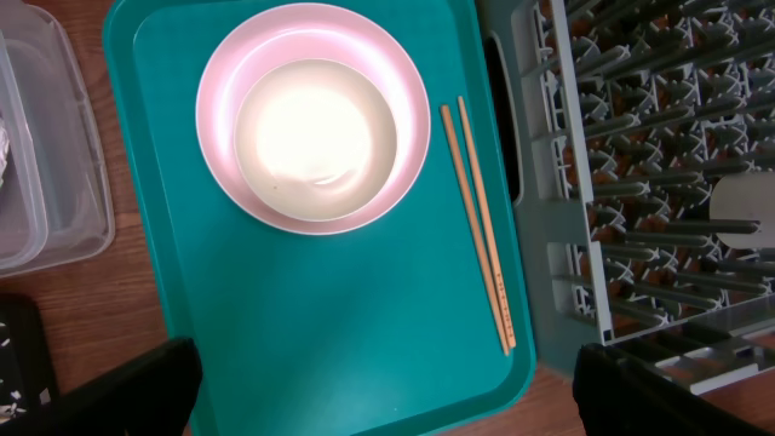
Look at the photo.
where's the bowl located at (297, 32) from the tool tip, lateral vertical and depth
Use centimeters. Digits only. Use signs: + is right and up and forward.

(-7, +7, +29)

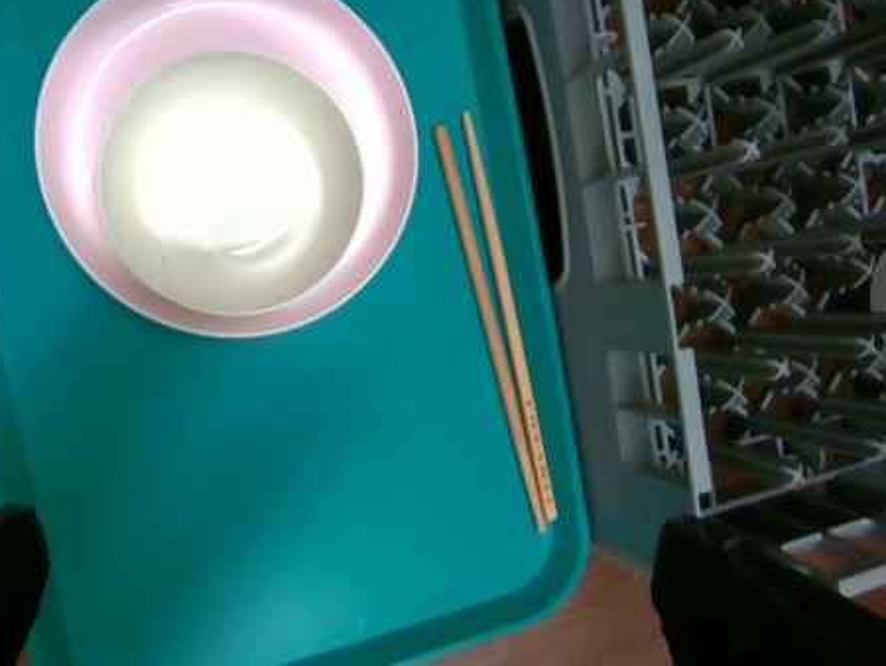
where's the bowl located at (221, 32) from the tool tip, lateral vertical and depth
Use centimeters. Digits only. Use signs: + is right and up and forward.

(-7, +6, +28)

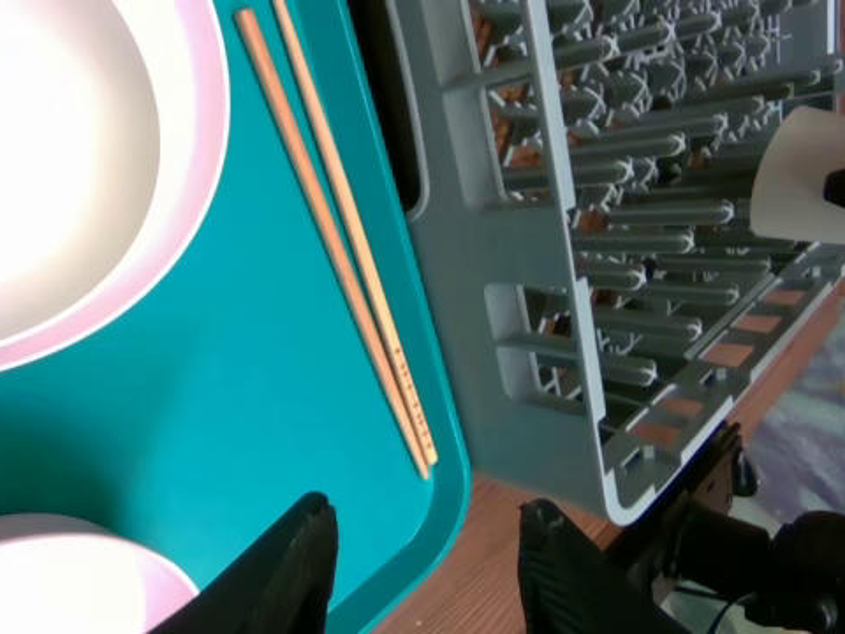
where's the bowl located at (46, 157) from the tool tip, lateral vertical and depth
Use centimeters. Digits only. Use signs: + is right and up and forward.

(-12, +4, +12)

